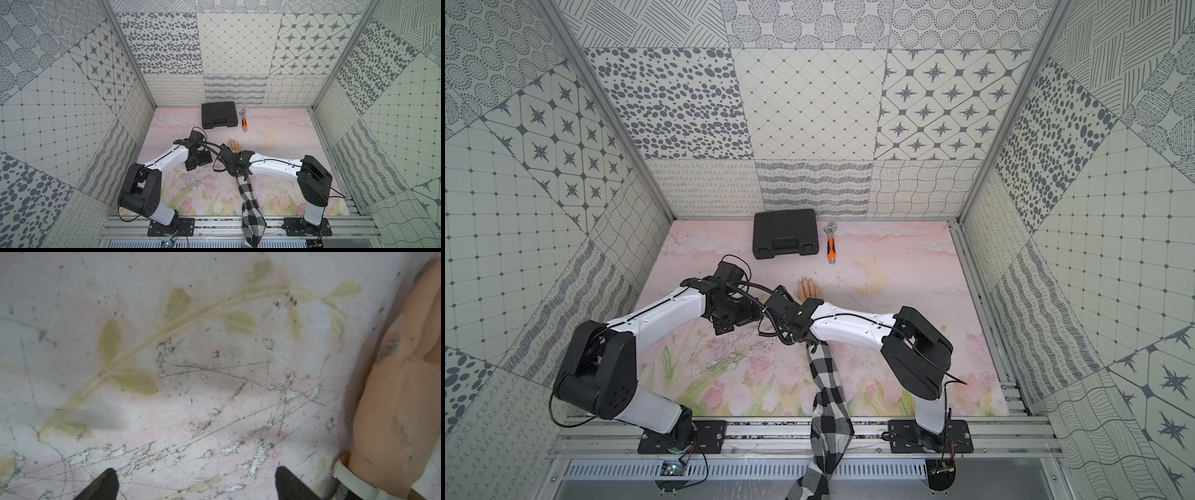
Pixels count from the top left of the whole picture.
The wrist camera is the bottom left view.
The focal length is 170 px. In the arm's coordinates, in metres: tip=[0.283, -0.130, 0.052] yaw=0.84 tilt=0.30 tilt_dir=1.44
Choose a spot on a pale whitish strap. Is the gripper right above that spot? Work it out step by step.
Pale whitish strap: pixel (358, 483)
Spot straight below the gripper: (184, 437)
Error right in the picture ≈ 0.165 m
Error up in the picture ≈ -0.061 m
Picture right, in the arm's axes = (cos(yaw), sin(yaw)) = (cos(0.84), sin(0.84)) = (0.667, 0.745)
Picture up, in the arm's axes = (-sin(yaw), cos(yaw)) = (-0.745, 0.667)
Move = error right × picture right + error up × picture up = 0.165 × (0.667, 0.745) + (-0.061) × (-0.745, 0.667) = (0.156, 0.082) m
Goal = tip + move = (0.283, -0.130) + (0.156, 0.082) = (0.439, -0.048) m
Length of the move = √(0.156² + 0.082²) = 0.176 m
Lined up (within 0.02 m)? 0.176 ≥ 0.02, so no
